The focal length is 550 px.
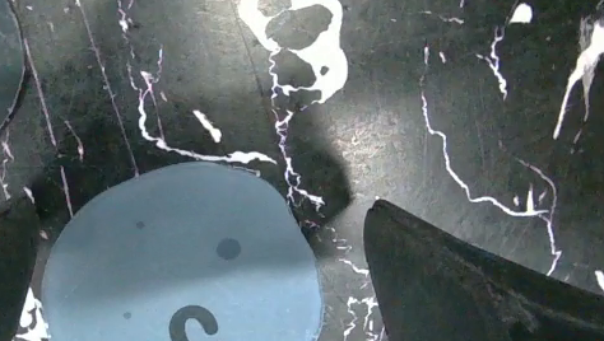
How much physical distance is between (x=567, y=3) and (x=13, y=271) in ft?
0.528

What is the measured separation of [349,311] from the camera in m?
0.178

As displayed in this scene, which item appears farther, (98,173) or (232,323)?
(232,323)

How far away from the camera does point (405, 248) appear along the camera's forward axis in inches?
4.86

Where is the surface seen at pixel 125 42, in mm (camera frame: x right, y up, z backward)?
(-45, 32, -133)

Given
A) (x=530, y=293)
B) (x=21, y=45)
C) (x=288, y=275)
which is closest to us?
(x=530, y=293)

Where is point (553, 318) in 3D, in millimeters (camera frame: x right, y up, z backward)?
(31, -18, -76)

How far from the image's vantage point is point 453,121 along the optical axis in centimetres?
16.5

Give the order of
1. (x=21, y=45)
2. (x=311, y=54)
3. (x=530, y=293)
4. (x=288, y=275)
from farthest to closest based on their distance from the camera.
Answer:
(x=288, y=275)
(x=311, y=54)
(x=21, y=45)
(x=530, y=293)

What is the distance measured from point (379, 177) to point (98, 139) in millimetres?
80

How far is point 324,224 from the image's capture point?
0.544 feet

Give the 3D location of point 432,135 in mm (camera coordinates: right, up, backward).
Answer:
(36, 10, -165)

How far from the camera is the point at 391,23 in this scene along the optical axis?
150 mm

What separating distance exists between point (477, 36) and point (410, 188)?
0.152ft

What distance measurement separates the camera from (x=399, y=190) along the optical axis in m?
0.168

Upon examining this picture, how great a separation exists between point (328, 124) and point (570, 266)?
0.097 m

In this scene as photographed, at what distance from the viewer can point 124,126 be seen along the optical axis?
14.1cm

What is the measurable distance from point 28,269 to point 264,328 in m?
0.074

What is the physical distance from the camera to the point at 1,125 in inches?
5.12

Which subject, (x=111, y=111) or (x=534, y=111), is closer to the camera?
(x=111, y=111)

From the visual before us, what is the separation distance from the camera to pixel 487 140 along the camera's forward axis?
170mm

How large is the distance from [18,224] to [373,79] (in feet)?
0.327
